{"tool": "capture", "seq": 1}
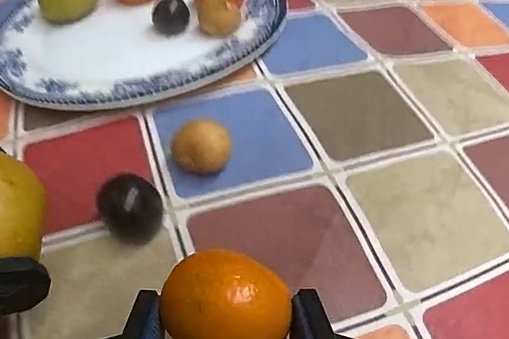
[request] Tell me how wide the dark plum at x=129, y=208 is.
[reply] 3.0 cm.
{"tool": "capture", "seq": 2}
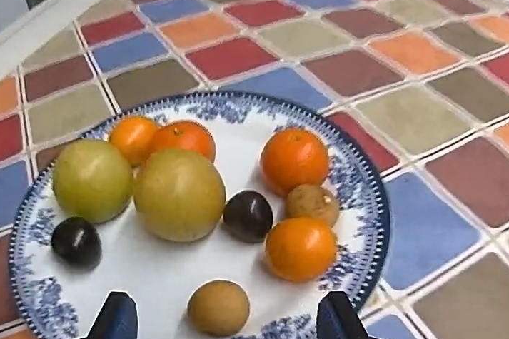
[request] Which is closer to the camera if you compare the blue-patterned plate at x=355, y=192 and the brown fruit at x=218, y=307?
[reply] The brown fruit.
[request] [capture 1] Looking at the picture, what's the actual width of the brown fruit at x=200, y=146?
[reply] 2.8 cm.
